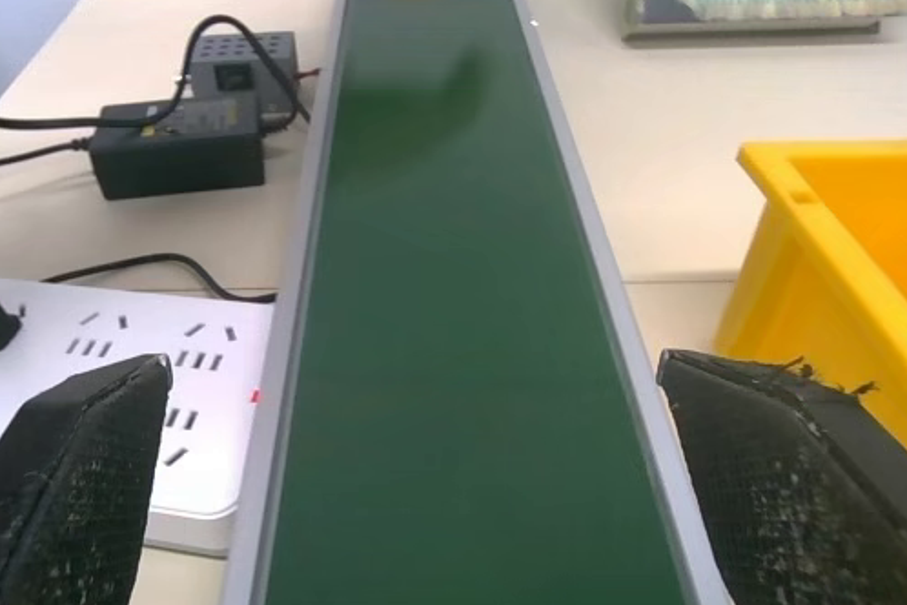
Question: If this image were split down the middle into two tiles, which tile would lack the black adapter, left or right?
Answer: right

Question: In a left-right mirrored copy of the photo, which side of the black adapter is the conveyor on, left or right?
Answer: left

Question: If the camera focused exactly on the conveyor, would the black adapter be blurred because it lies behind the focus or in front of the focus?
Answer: behind the focus

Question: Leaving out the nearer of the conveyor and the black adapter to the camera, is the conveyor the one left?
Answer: no

